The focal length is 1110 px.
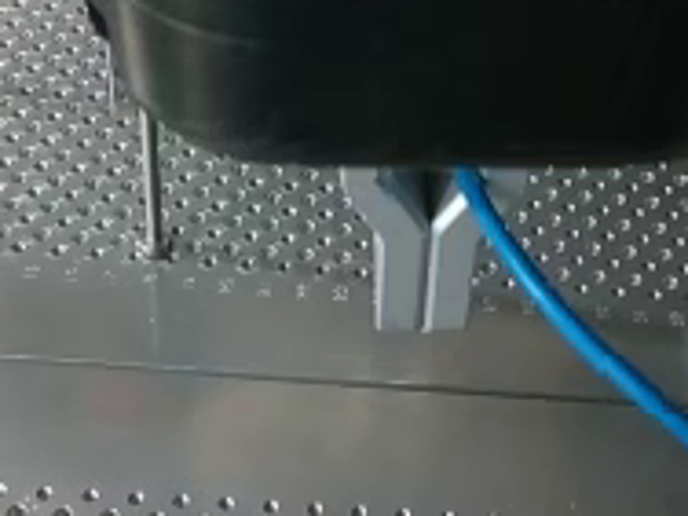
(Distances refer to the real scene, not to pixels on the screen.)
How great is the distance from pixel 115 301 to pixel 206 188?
9.3 centimetres

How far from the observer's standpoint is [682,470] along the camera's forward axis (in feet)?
1.758

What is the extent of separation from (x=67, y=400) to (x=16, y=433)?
0.028 meters

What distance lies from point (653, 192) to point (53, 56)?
14.63 inches

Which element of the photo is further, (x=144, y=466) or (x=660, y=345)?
(x=660, y=345)

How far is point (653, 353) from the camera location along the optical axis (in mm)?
580

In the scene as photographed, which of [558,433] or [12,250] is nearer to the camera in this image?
[558,433]

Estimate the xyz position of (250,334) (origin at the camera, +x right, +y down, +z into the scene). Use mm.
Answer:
(-47, 39, 561)

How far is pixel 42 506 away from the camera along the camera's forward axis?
1.608ft

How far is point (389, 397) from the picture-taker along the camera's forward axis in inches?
21.48

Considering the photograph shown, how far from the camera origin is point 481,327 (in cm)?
57.9

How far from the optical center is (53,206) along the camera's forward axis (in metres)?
0.603

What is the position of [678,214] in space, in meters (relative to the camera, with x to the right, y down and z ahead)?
(0.194, -0.026, 0.646)

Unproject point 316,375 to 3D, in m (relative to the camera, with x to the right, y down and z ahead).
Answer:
(-0.014, 0.058, 0.550)

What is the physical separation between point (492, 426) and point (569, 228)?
144mm

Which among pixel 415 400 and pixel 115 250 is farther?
pixel 115 250

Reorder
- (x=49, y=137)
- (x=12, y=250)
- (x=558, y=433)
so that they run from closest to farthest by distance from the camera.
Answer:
(x=558, y=433) < (x=12, y=250) < (x=49, y=137)

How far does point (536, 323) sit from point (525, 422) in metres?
0.062

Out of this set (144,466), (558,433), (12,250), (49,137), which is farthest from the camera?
(49,137)

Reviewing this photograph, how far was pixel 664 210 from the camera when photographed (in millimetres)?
648

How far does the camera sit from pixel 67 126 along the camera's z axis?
64.4 cm

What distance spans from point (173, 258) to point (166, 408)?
9.3 cm

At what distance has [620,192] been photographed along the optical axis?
2.143ft
